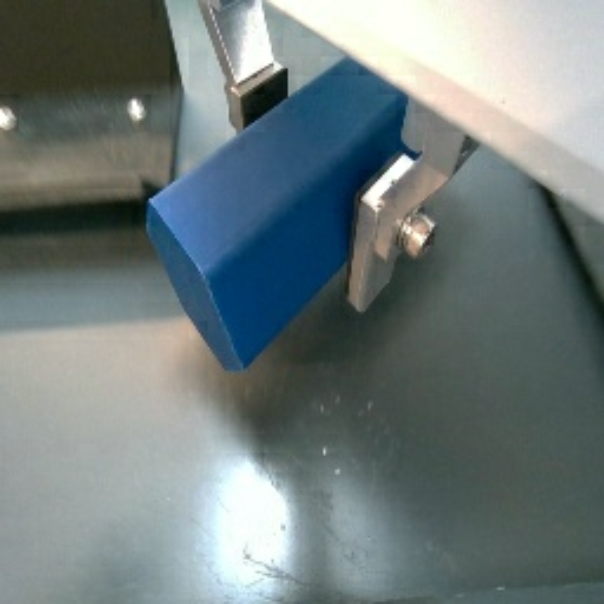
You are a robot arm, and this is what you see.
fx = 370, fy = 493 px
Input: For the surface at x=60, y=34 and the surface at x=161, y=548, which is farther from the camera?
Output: the surface at x=60, y=34
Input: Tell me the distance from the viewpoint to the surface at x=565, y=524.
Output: 13.5 centimetres
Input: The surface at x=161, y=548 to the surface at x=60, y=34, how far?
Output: 21.3 centimetres
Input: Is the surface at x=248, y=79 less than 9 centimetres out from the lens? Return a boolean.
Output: false
